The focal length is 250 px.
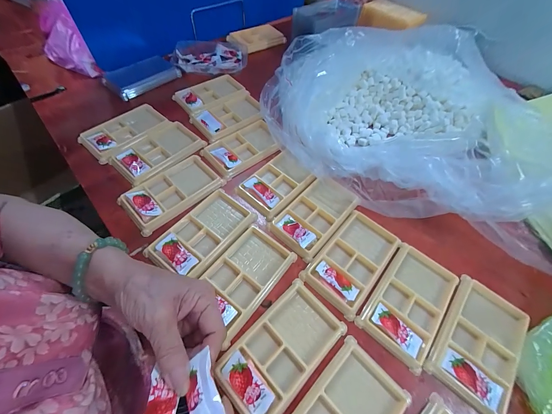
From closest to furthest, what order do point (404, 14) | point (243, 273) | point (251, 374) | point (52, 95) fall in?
point (251, 374), point (243, 273), point (52, 95), point (404, 14)

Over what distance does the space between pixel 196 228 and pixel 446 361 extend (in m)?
0.335

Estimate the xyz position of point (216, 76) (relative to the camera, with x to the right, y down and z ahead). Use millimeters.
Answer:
(-135, -295, 556)

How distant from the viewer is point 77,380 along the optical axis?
0.832ft

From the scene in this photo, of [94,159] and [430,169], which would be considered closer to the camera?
[430,169]

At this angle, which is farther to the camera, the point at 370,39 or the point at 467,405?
the point at 370,39

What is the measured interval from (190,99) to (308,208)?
12.98 inches

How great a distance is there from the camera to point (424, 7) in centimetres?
80.1

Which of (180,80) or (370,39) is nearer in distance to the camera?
(370,39)

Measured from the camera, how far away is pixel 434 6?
0.796m

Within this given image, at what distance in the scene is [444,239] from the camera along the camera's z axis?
14.32 inches

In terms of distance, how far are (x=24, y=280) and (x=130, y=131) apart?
277 mm

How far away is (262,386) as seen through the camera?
24.1cm

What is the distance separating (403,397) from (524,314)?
0.619 ft

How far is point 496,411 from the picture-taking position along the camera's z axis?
24.3 centimetres

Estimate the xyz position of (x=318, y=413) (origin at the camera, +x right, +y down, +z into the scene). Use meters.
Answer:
(0.042, 0.204, 0.243)

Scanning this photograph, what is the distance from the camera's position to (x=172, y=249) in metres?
0.313

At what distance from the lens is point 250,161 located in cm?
41.4

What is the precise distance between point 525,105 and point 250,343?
0.575m

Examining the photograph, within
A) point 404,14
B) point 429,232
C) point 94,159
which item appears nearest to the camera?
point 429,232

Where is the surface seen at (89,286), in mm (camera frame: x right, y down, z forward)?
(-178, 76, 236)

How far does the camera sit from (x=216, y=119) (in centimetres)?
45.8

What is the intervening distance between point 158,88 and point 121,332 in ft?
1.550
